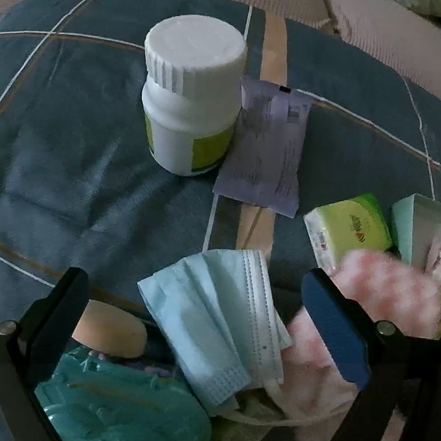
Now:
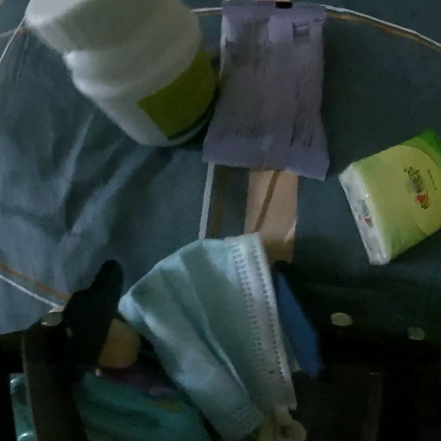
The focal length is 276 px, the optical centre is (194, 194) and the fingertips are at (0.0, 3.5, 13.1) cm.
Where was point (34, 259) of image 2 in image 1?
[47, 248]
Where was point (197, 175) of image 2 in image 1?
[205, 202]
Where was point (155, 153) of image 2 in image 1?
[174, 179]
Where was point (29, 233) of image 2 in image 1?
[45, 224]
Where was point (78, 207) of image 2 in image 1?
[102, 210]
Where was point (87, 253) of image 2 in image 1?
[110, 249]
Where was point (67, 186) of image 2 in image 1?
[94, 191]
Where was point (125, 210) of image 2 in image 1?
[146, 219]
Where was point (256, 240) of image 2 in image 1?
[260, 252]
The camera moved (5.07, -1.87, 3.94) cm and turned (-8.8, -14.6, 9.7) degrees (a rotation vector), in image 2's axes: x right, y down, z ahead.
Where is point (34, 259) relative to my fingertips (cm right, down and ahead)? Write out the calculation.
Same point in image 1: (47, 248)
Lens distortion: too large to triangulate
Estimated depth ~ 14.6 cm
Right of the camera ~ -9.9 cm
Down from the camera ~ 4.0 cm
Offset = (right, down, depth) - fingertips = (-9.9, 4.0, 14.6) - (0.0, 3.5, 13.1) = (-9.9, 0.5, 1.5) cm
Between the fingers? no
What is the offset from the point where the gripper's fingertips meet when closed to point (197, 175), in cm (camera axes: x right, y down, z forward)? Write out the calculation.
Same point in image 1: (205, 202)
Lens distortion: small
With the camera's turn undone = (205, 202) rotated by (8.8, 14.6, -9.7) degrees = (276, 151)
Shift in x = 276 - 197 = 79 px
Pixels from centre = 276 - 194 = 82 px
Depth = (focal length * move right - pixels from centre * move ahead) / shift = (276 * 5.07 - 82 * 3.94) / 79 = (1399.32 - 323.08) / 79 = 1076.24 / 79 = 13.6 cm
Right of the camera = (x - centre x) * depth / focal length = (197 - 194) * 13.6 / 276 = 0.1 cm
Down from the camera = (y - centre y) * depth / focal length = (175 - 194) * 13.6 / 276 = -0.9 cm
Offset = (right, down, depth) - fingertips = (0.1, -0.9, 13.6) - (0.0, 3.5, 13.1) = (0.1, -4.4, 0.5) cm
Between the fingers? no
